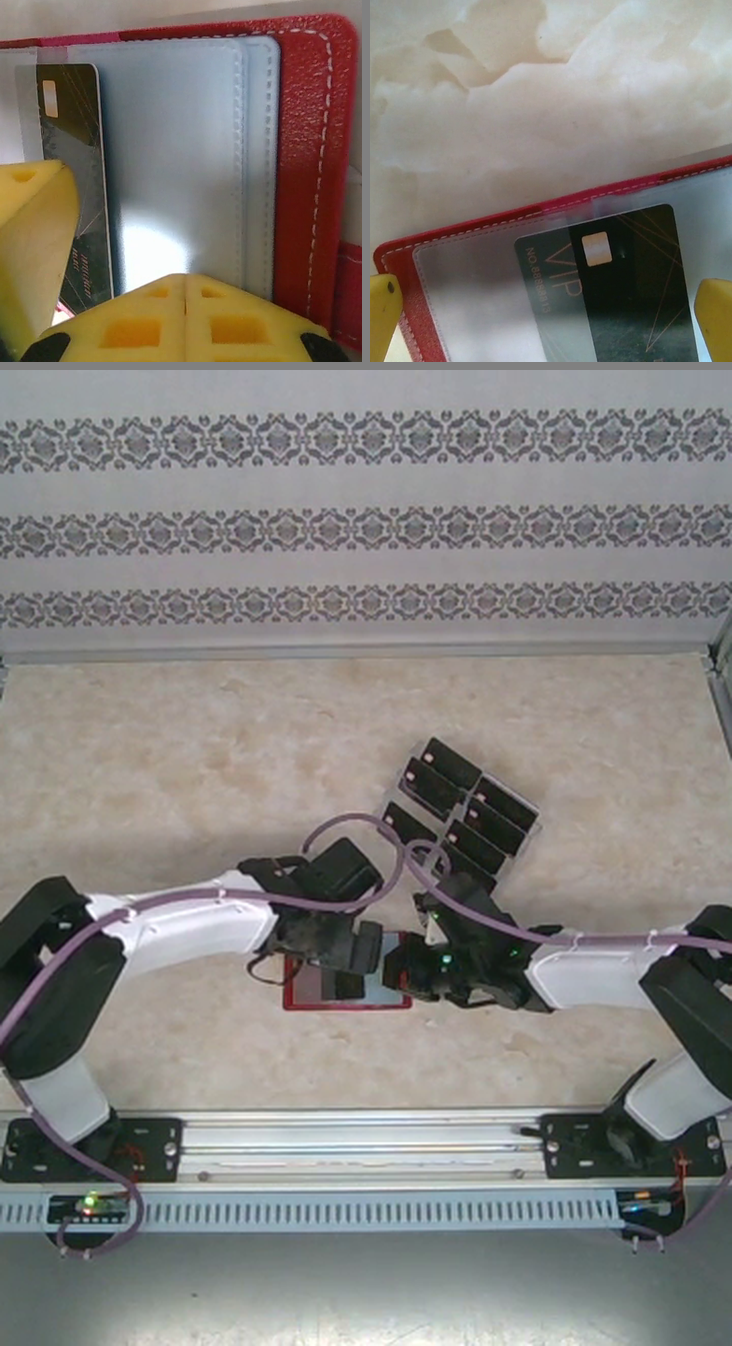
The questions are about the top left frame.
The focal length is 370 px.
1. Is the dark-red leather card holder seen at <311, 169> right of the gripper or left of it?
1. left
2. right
2
